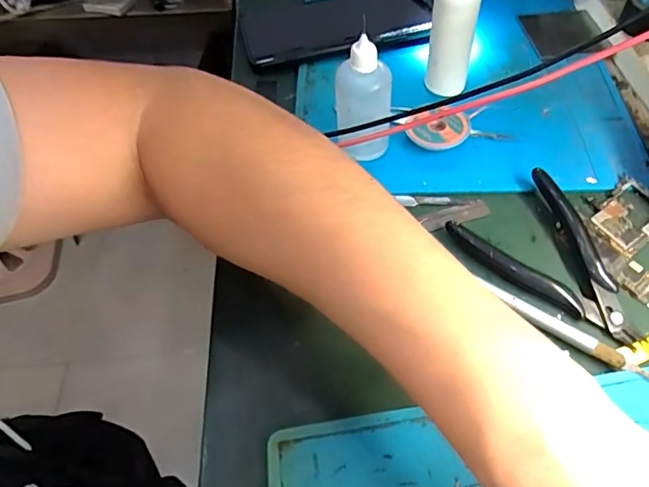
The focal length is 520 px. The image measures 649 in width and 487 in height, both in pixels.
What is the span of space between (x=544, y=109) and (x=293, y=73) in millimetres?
198

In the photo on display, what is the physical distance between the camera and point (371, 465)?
0.240 m

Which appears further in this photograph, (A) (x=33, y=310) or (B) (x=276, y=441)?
(A) (x=33, y=310)

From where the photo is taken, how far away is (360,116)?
0.326 meters

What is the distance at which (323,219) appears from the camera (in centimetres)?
19.7

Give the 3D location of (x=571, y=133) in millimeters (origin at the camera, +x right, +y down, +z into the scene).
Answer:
(179, -79, 355)

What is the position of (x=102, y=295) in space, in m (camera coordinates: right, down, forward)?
(-0.488, 0.116, 1.231)

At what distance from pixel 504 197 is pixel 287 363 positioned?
17.5 centimetres

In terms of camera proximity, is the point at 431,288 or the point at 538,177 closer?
the point at 431,288

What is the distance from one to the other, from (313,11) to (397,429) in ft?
1.218

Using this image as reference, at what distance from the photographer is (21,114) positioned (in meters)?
0.219

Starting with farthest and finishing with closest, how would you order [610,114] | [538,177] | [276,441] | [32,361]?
1. [32,361]
2. [610,114]
3. [538,177]
4. [276,441]

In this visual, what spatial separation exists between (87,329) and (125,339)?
8.1 cm

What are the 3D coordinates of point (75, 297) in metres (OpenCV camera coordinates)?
(-0.541, 0.119, 1.221)

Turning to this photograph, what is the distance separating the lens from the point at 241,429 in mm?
253

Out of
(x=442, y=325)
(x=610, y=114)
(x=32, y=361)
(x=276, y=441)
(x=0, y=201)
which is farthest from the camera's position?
(x=32, y=361)

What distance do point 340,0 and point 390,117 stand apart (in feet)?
0.673

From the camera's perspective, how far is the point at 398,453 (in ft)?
0.795

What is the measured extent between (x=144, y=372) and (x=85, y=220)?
3.477 feet

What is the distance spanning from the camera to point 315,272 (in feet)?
0.654

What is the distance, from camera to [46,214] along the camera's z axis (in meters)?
0.237

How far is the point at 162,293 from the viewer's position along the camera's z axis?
125.2 centimetres

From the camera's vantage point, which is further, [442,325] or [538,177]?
[538,177]
